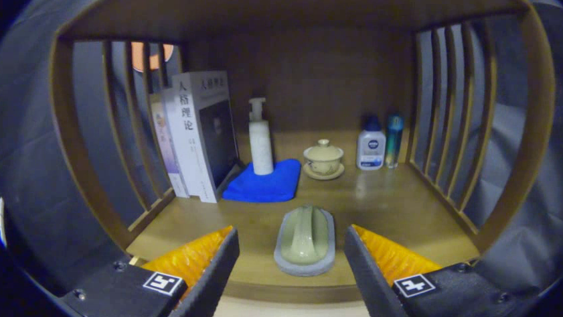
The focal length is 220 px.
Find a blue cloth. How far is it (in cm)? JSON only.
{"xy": [272, 187], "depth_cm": 38.3}
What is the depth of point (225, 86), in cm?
41.7
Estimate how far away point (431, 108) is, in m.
0.37
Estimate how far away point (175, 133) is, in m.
0.32
